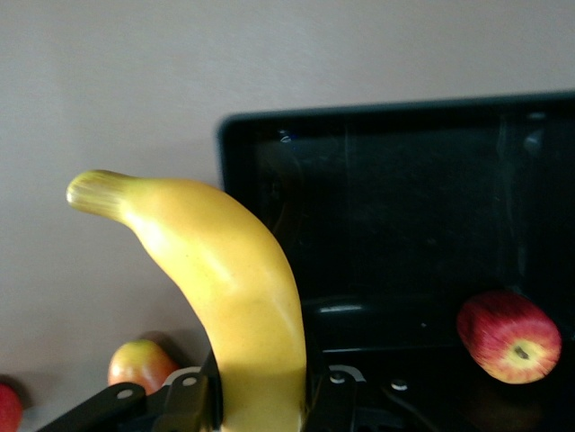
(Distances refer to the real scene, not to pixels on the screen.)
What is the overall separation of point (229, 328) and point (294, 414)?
38 mm

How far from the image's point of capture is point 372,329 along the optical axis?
34.5 centimetres

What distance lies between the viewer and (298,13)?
0.859ft

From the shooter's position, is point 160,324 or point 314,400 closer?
point 314,400

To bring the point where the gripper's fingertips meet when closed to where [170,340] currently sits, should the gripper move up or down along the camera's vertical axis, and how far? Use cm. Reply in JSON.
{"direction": "down", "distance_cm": 6.2}

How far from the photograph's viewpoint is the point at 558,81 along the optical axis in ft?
0.888

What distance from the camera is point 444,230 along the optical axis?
1.021 ft

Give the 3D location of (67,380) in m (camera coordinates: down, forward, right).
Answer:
(0.174, 0.374, -0.241)

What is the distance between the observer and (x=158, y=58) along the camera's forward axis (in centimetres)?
27.4

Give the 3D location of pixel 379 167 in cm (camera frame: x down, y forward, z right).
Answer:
(-4.4, 29.5, 7.6)

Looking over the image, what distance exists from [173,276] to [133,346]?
26.2 cm

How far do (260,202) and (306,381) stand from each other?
0.649 ft

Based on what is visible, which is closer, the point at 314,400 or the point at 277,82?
the point at 314,400

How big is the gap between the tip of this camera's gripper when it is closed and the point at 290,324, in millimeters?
57

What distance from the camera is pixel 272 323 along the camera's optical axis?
11.2cm

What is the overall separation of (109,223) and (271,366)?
264 mm

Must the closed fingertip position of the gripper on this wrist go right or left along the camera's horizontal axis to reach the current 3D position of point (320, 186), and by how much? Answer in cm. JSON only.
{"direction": "right", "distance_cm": 3.6}

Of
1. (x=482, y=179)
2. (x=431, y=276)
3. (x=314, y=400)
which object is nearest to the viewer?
(x=314, y=400)

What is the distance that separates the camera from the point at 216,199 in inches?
4.69

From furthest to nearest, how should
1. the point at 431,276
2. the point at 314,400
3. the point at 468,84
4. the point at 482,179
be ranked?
the point at 431,276, the point at 482,179, the point at 468,84, the point at 314,400

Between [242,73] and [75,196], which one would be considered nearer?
[75,196]

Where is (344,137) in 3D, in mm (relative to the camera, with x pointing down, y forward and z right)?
(-68, 287, 45)

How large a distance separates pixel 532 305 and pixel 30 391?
0.514 meters

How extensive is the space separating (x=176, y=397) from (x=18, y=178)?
302 millimetres

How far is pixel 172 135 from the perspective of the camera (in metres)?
0.292

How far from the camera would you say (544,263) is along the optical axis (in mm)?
317

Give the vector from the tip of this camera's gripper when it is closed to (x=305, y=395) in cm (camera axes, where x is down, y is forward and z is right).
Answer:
(0.1, -3.9, 1.6)
